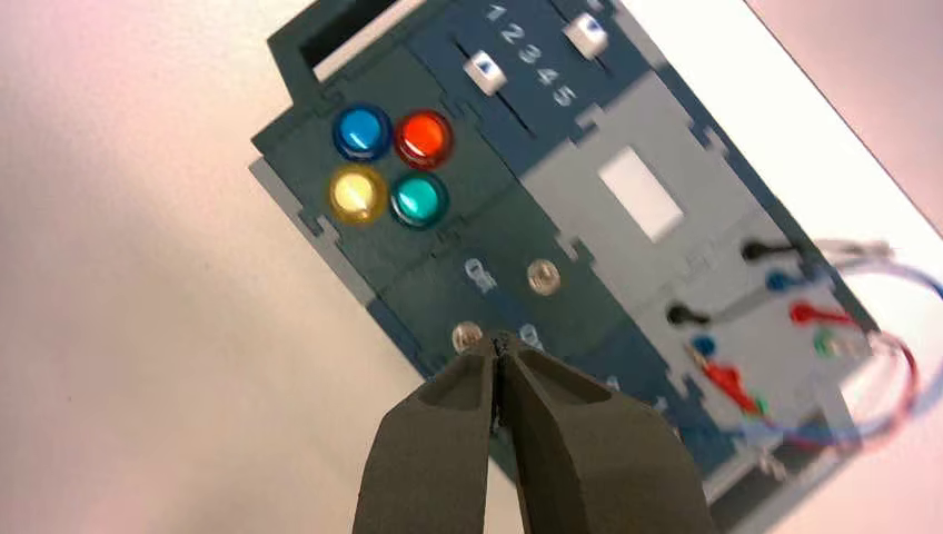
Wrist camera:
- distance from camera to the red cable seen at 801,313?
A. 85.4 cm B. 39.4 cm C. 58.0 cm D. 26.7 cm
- D
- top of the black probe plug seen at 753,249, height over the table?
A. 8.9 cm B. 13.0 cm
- A
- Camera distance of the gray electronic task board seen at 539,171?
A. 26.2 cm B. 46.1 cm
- A
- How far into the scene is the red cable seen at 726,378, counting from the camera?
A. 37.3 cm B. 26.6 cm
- B
